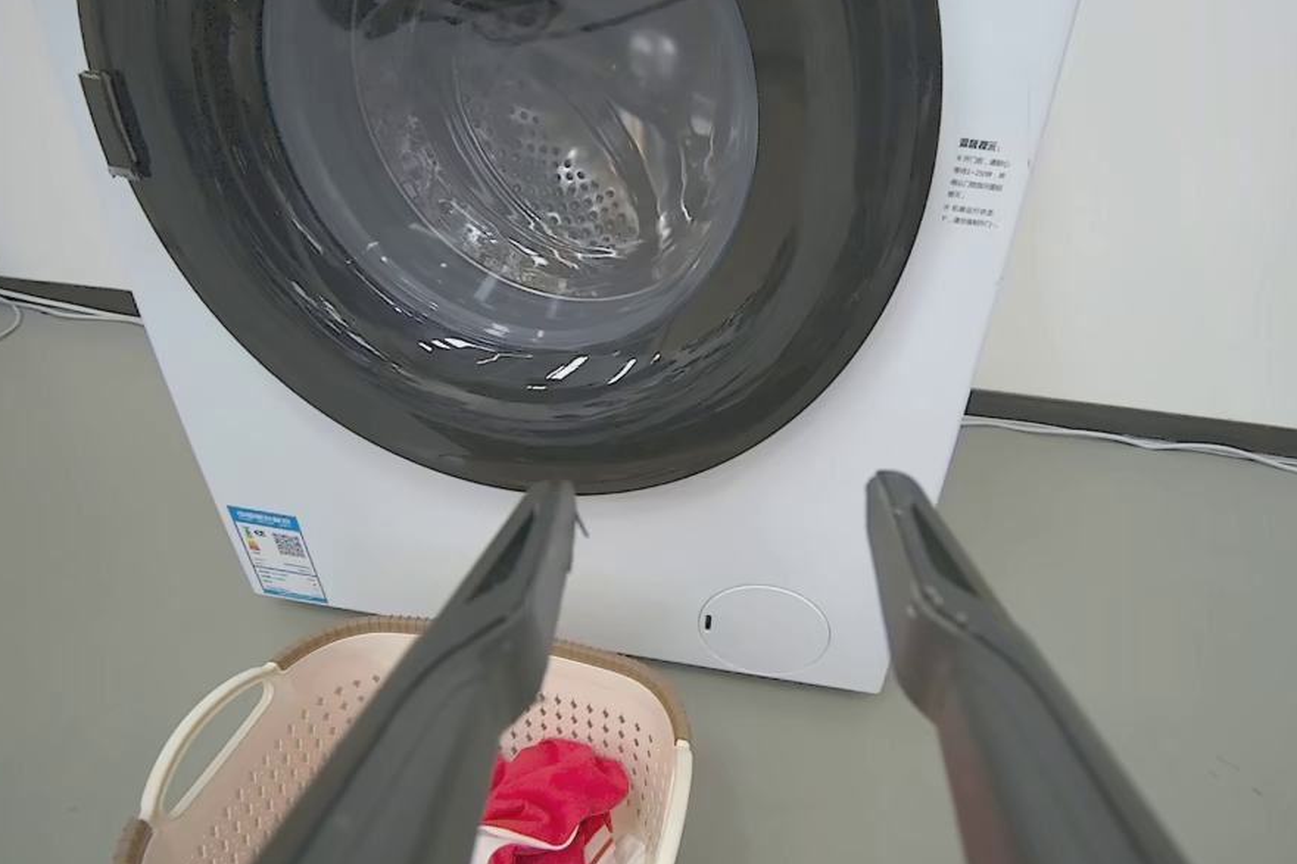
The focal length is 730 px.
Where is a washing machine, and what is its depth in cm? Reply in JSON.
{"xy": [569, 111], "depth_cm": 47.2}
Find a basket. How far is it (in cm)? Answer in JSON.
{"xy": [608, 707], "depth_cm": 53.4}
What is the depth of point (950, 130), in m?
0.408
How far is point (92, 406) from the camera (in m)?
1.087
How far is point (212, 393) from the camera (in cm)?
58.7
